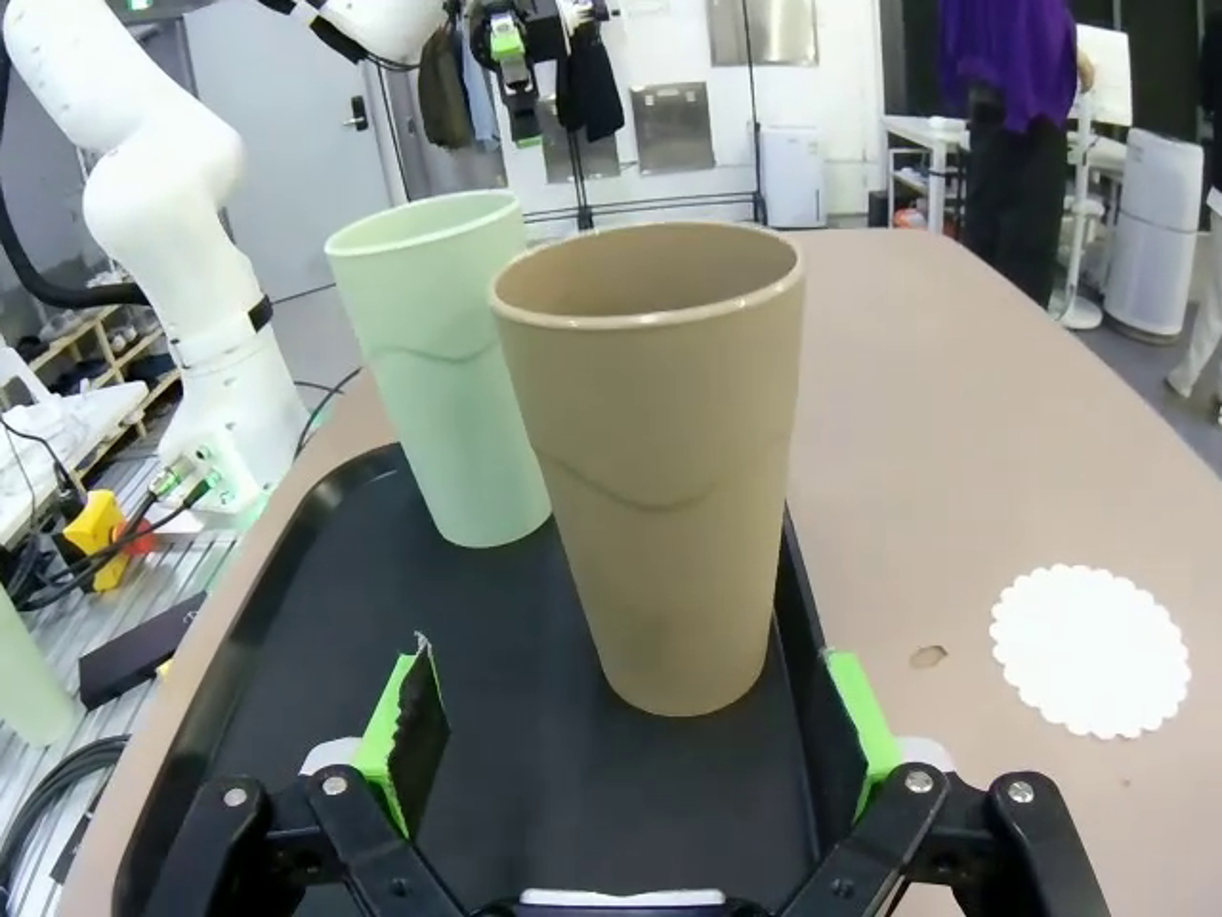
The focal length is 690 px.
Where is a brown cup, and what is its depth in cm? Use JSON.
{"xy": [652, 339], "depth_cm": 14.7}
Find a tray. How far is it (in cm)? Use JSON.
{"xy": [566, 788], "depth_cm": 22.3}
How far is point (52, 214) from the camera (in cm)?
219.0
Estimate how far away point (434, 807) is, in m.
0.220
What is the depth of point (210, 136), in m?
0.519
